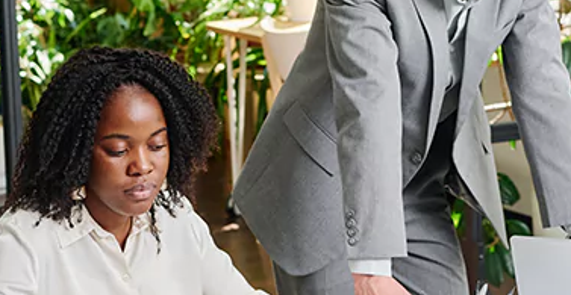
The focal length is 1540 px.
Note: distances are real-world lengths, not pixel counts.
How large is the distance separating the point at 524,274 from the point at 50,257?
71 centimetres

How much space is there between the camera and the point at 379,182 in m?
2.40

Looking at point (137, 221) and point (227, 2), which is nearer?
point (137, 221)

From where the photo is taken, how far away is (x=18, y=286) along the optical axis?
2.28 meters

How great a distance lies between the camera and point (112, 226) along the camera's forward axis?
2388 mm

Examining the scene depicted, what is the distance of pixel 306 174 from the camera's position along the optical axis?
2.72 meters

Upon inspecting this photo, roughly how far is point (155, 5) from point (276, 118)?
144 inches

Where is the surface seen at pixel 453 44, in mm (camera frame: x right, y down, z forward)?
(284, -174, 2601)

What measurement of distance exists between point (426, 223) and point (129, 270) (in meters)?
0.67

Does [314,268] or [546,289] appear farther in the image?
[314,268]

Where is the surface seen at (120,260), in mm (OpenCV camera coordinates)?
(-255, 175, 2372)

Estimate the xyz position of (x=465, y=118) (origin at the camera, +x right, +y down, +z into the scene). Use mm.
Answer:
(314, -50, 2682)

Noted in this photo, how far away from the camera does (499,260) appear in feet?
14.8

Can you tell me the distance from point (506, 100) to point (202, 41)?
221 cm

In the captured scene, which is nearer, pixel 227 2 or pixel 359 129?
pixel 359 129

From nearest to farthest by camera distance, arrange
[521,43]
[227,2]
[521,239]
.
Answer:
1. [521,239]
2. [521,43]
3. [227,2]

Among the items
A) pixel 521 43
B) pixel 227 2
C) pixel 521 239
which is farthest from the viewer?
pixel 227 2

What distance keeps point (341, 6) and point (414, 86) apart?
21 cm

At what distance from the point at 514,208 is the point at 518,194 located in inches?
5.0

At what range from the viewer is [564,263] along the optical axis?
2207 mm

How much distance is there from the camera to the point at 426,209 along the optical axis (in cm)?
283

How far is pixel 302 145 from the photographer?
271cm

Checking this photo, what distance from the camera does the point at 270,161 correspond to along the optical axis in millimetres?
2776
